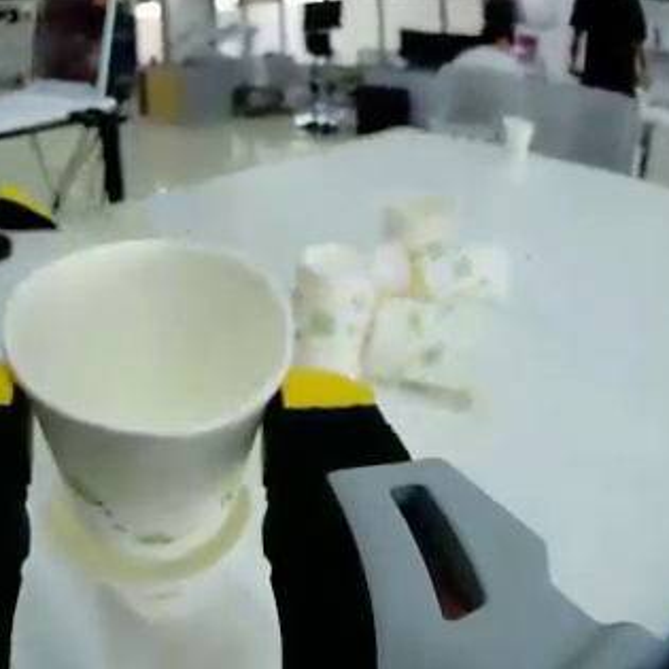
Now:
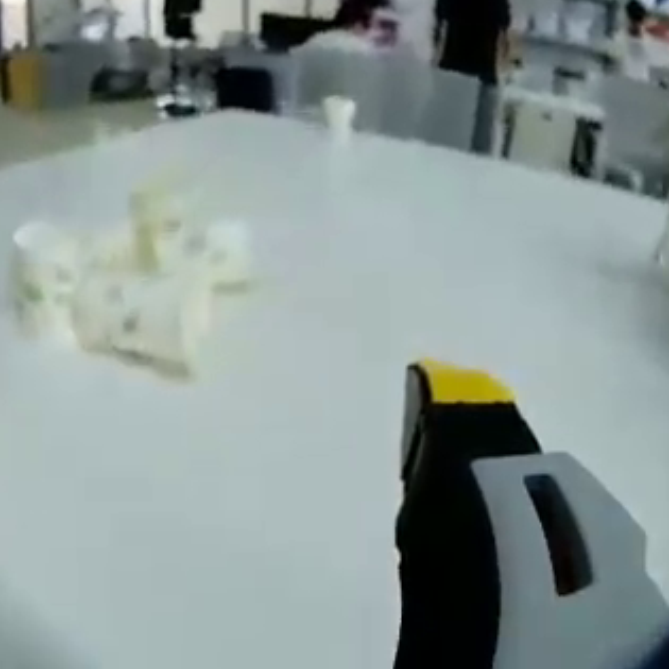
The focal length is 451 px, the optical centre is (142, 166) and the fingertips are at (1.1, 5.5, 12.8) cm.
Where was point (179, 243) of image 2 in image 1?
[446, 268]
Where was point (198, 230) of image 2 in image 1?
[463, 255]
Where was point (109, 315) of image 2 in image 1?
[407, 346]
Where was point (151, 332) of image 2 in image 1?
[450, 364]
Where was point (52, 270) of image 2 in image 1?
[347, 297]
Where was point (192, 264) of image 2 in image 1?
[462, 291]
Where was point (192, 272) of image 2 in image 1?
[466, 300]
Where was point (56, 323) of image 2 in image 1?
[342, 354]
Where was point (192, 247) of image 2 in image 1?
[459, 273]
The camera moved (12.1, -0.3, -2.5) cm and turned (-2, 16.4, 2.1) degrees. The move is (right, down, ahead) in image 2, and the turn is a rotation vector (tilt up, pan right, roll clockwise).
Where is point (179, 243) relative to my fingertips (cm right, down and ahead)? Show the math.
In image 1: (446, 268)
Lens distortion: too large to triangulate
Depth ≈ 37.8 cm
Right of the camera = (x - centre x) × depth / focal length = (179 - 142) × 37.8 / 451 = 3.1 cm
Down from the camera = (y - centre y) × depth / focal length = (243 - 166) × 37.8 / 451 = 6.5 cm
Offset = (right, down, depth) - fingertips = (3.1, 6.5, 37.8) - (1.1, 5.5, 12.8) = (2.0, 1.0, 25.0) cm
Would closing now pinch that exact spot? no
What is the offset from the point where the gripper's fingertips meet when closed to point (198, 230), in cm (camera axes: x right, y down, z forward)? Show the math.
In image 1: (463, 255)
Lens distortion: too large to triangulate
Depth ≈ 38.6 cm
Right of the camera ≈ 4.9 cm
Down from the camera ≈ 5.6 cm
Offset = (right, down, depth) - fingertips = (4.9, 5.6, 38.6) - (1.1, 5.5, 12.8) = (3.8, 0.1, 25.8) cm
Would closing now pinch that exact spot? no
